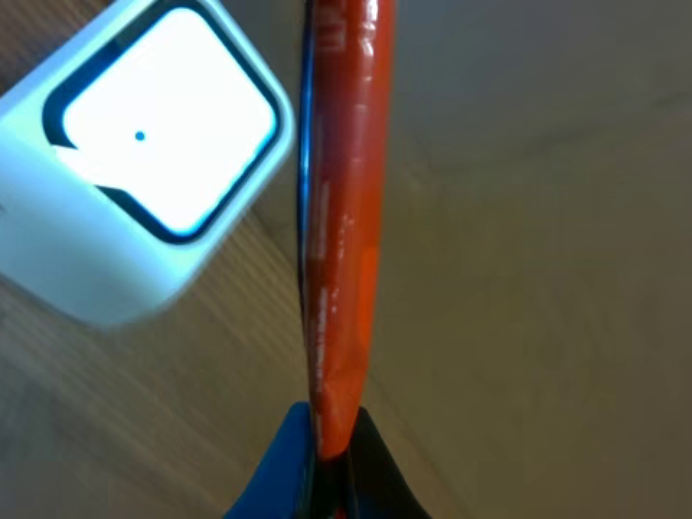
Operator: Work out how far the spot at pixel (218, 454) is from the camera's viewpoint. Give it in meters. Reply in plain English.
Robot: The distance from the camera to the spot at pixel (218, 454) is 0.241 meters.
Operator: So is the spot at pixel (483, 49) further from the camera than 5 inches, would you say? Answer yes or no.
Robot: yes
